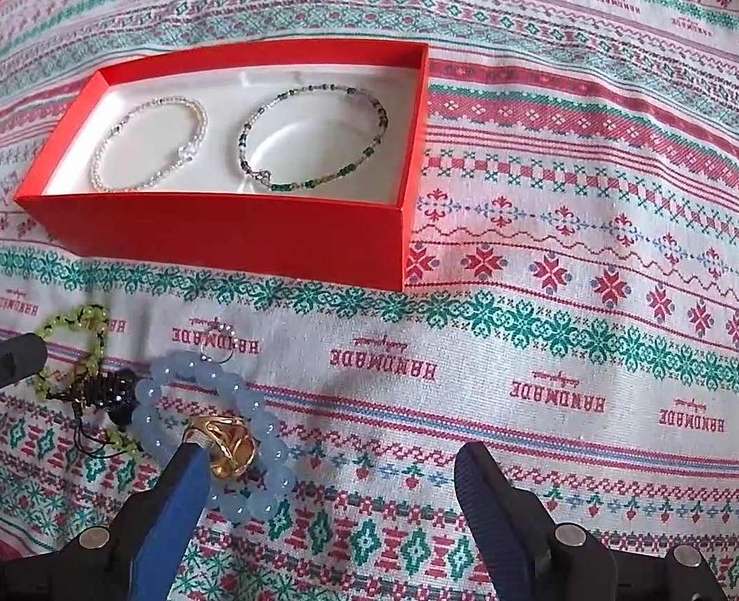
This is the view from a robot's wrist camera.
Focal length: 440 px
Query: Tell me the distance from the camera to pixel 159,23.
Result: 0.252 metres
Query: Please tell me the depth of pixel 353,588 as seen from the camera.
Result: 0.126 metres
Query: I'd like to know how much farther pixel 301,280 is than pixel 301,565 from where the camera is.
Result: 0.046 metres
Query: Give me the range from the camera to pixel 442,27.
Result: 0.228 metres
Query: Is it pixel 529,43 or pixel 413,344 that's farther from the camera?
Result: Pixel 529,43
Query: What's the spatial distance between pixel 529,43 and pixel 301,280?
Result: 0.212 metres
